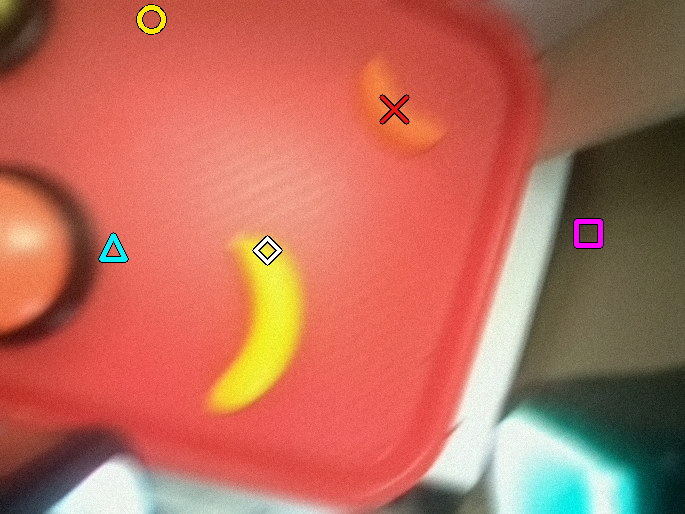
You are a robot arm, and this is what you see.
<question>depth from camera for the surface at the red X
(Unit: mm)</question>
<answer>About 273 millimetres</answer>
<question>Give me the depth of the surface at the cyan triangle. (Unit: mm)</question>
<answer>About 241 millimetres</answer>
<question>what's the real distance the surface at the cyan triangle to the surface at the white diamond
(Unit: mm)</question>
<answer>About 81 millimetres</answer>
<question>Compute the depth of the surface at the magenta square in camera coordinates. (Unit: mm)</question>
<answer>About 319 millimetres</answer>
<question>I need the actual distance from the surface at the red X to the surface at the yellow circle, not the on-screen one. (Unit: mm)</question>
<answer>About 141 millimetres</answer>
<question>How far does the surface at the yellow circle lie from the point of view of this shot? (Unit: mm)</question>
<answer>About 251 millimetres</answer>
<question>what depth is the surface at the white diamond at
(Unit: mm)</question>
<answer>About 244 millimetres</answer>
